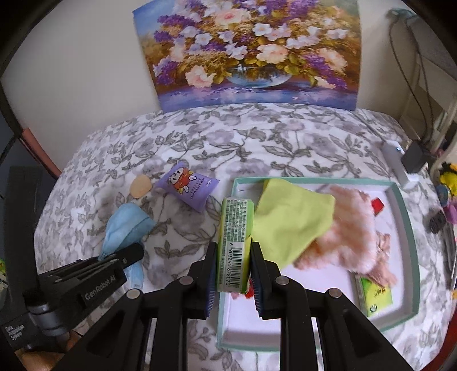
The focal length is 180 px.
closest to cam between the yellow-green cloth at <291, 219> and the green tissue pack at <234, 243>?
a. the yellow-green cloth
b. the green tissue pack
b.
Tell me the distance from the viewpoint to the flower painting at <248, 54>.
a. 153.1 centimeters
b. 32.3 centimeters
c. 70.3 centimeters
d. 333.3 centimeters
b.
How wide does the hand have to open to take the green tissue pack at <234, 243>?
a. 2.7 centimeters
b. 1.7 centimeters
b.
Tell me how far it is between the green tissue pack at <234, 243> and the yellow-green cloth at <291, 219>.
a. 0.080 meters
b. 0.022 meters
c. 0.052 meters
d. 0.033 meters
a.
